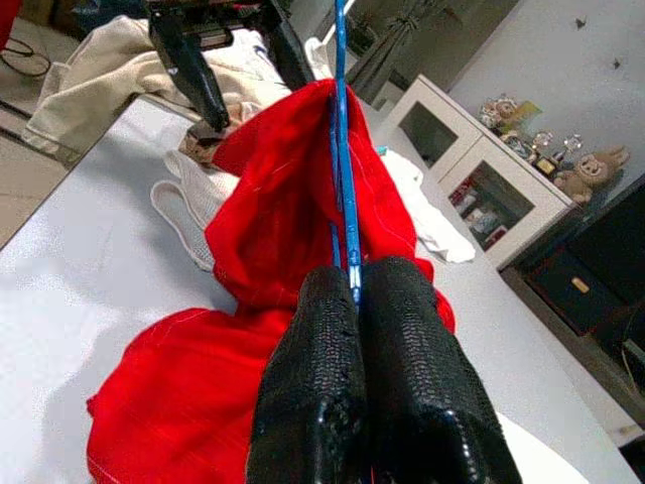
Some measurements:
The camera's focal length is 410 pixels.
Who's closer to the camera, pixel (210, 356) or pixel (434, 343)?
pixel (434, 343)
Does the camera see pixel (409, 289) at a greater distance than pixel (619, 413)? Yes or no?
no
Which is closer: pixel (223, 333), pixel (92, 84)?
pixel (223, 333)
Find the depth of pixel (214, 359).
about 8.3in
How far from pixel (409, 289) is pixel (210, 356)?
about 6.4in
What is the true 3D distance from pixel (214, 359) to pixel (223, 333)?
about 0.6in
